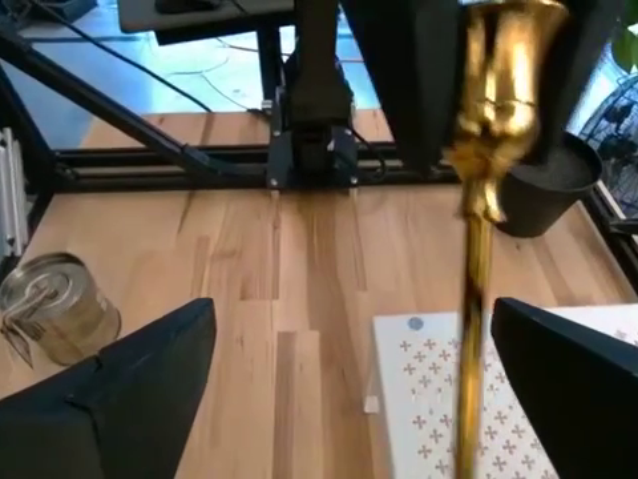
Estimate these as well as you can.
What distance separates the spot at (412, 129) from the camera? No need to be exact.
Around 0.10 meters
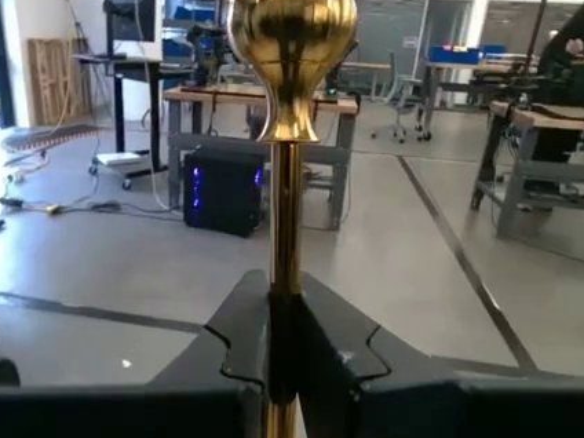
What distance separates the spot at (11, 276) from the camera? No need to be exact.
Around 2.14 meters
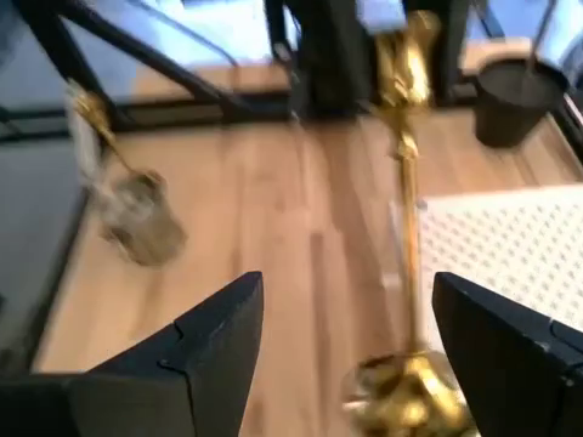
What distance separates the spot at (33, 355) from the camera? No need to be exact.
Around 0.47 meters
